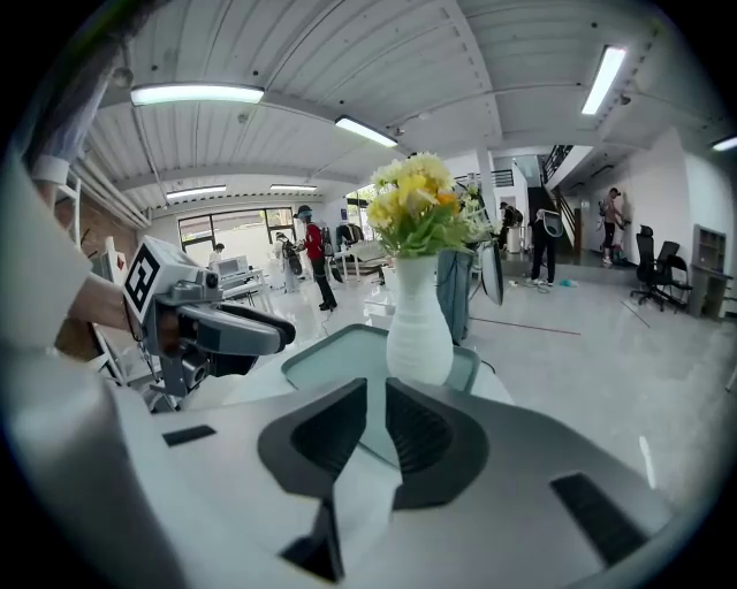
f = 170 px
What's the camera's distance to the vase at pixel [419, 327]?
0.7 feet
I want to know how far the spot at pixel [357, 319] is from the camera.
7.2 feet
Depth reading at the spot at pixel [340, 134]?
7.4 feet
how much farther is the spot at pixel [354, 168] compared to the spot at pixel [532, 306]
6.7 feet
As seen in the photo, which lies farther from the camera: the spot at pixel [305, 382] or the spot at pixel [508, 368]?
the spot at pixel [508, 368]
